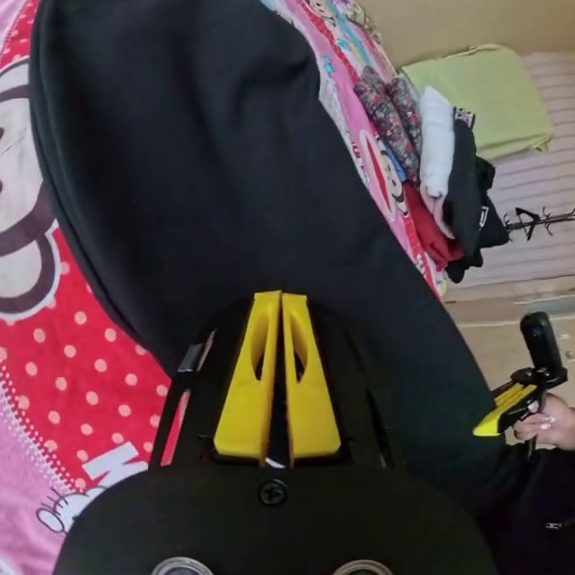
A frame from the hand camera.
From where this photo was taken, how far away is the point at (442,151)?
Depth: 57.7 cm.
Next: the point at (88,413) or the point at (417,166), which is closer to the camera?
The point at (88,413), by the look of it.
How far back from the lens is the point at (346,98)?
Roughly 53.8 cm from the viewpoint.
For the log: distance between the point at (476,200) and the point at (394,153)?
I get 30.3 cm.
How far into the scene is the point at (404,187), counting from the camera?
That's 73.8 cm.
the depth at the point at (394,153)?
Close to 67.1 cm.
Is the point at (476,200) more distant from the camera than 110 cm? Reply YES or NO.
NO
